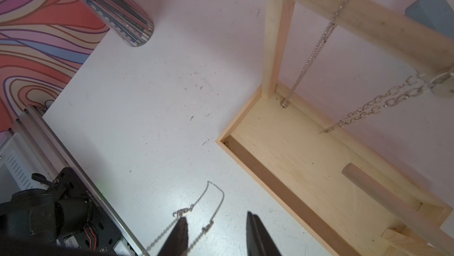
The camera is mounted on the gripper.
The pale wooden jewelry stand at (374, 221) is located 32.7cm from the end effector's fingertips.
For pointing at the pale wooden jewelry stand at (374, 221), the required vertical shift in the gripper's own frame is down.
